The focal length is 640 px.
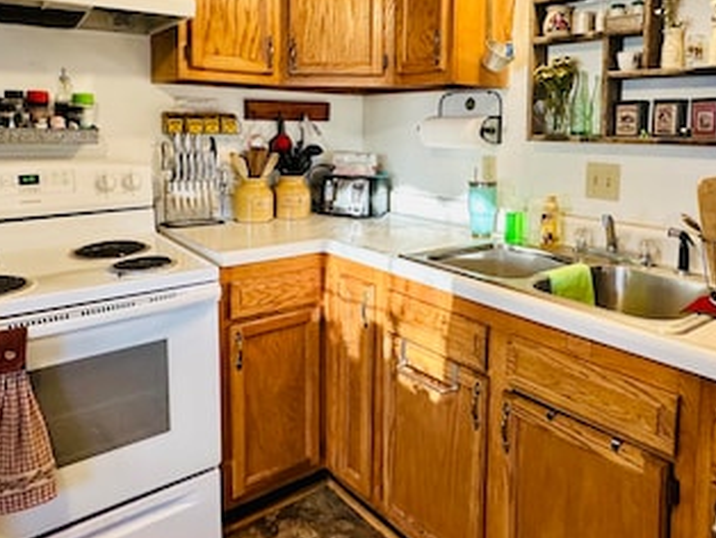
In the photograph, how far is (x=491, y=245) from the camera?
6.89 ft

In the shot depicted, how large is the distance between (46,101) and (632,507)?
2.02 meters

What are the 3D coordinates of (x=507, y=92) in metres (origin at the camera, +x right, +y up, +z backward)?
(0.53, 0.63, -2.16)

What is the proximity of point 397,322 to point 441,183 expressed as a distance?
75cm

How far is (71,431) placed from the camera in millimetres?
1693

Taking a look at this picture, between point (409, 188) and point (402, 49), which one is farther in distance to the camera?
point (409, 188)

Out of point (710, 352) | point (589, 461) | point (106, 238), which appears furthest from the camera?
point (106, 238)

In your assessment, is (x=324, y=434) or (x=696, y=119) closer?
(x=696, y=119)

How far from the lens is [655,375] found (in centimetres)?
127

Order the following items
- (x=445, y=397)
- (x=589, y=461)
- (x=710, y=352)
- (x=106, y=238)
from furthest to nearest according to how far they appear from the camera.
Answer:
(x=106, y=238) → (x=445, y=397) → (x=589, y=461) → (x=710, y=352)

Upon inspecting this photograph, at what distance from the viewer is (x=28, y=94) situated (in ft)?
6.80

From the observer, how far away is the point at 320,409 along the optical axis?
2.29 metres

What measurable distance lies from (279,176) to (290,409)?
3.11 ft

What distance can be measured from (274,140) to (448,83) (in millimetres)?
836

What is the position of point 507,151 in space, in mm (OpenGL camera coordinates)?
(529, 420, -2195)

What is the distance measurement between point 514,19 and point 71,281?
162cm

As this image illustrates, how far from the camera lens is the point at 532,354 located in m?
1.52

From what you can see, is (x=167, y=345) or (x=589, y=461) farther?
(x=167, y=345)

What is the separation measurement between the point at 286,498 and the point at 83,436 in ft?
2.73

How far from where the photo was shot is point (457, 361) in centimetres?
173

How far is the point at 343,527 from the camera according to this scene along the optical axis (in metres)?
2.17

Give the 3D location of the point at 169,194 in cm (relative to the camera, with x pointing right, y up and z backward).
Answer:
(-69, 29, -238)

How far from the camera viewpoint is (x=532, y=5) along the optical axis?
196cm
